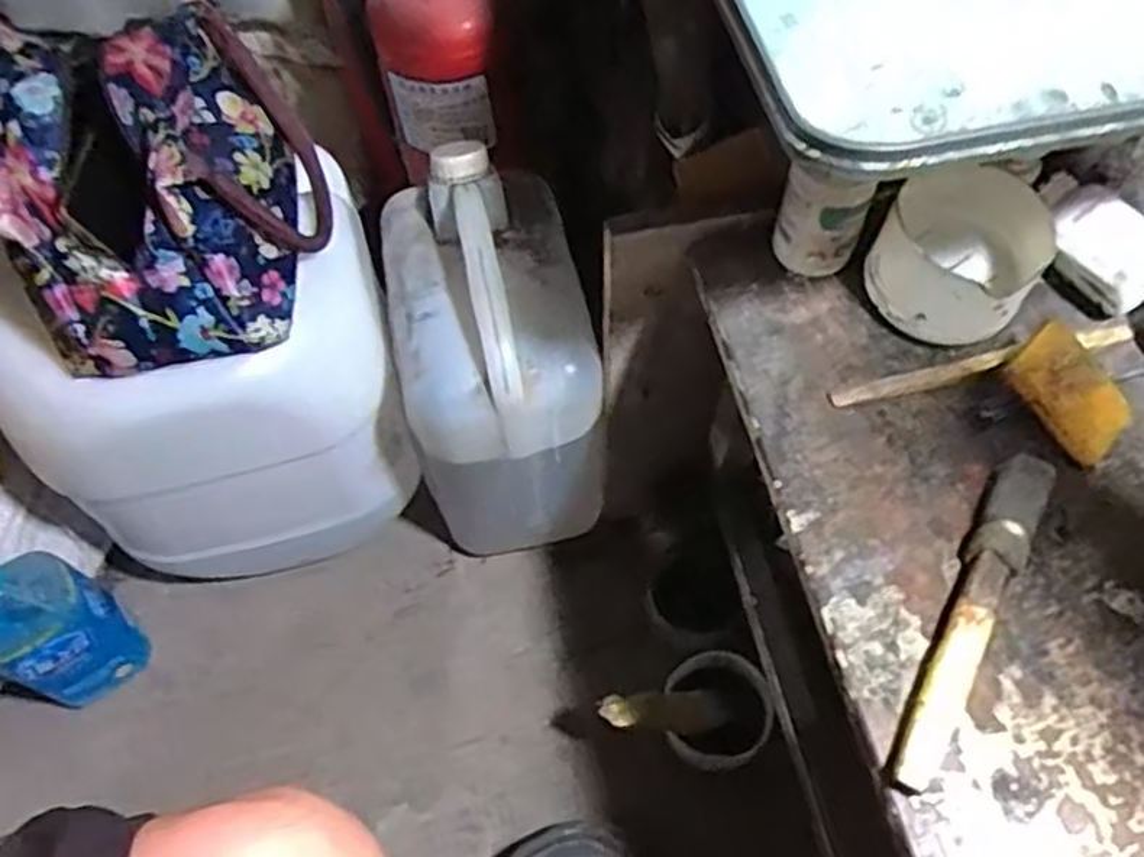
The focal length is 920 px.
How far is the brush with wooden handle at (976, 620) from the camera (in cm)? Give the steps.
Edges: (1034, 457), (901, 788)
True span ≈ 17.8 cm
Apparent span = sqrt((1034 - 901)^2 + (788 - 457)^2) = 357 px
Distance from the camera = focal length * true span / apparent span = 920 * 17.8 / 357 = 45.9 cm
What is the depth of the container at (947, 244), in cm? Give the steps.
Edges: (865, 257), (1054, 257)
True span ≈ 11.2 cm
Apparent span = 1054 - 865 = 189 px
Distance from the camera = focal length * true span / apparent span = 920 * 11.2 / 189 = 54.5 cm
